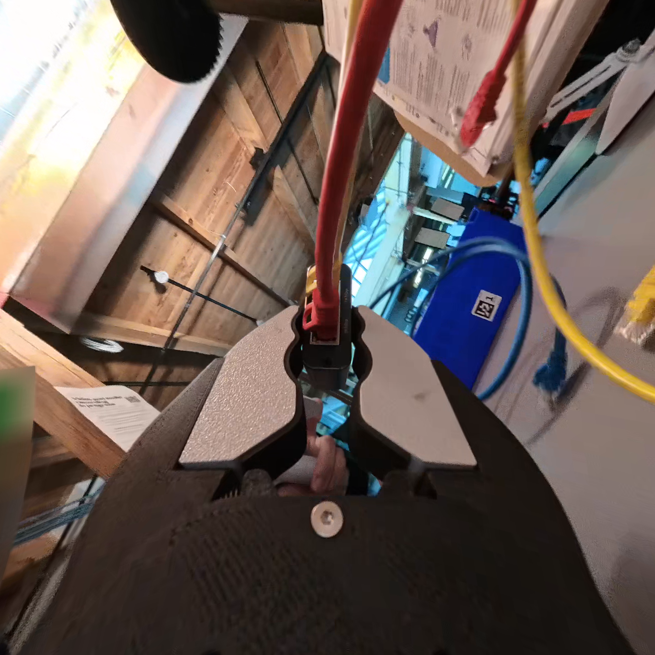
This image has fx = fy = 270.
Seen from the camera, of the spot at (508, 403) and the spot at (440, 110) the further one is the spot at (440, 110).
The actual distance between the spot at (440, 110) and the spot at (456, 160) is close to 6.9 centimeters.
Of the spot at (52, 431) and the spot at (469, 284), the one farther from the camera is the spot at (52, 431).
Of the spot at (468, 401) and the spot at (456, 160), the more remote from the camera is the spot at (456, 160).
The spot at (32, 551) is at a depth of 285.9 centimeters.
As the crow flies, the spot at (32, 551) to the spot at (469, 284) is 474.4 centimeters.
